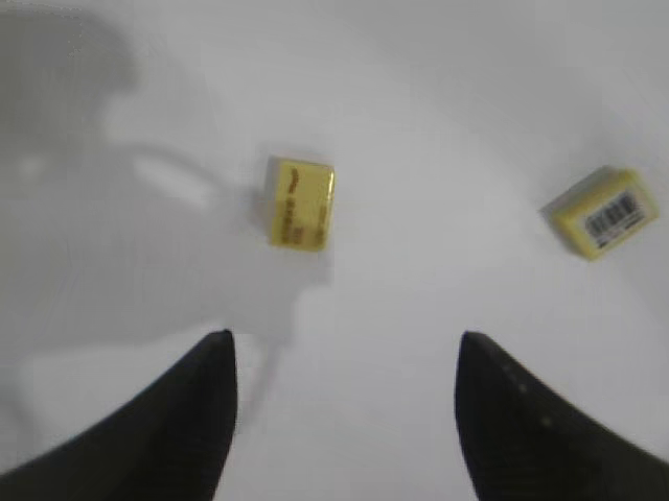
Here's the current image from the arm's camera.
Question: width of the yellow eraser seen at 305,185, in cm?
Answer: 2.0 cm.

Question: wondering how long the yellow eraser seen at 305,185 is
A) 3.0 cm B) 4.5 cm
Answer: A)

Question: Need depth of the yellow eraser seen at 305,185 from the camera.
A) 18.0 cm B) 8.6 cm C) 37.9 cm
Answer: A)

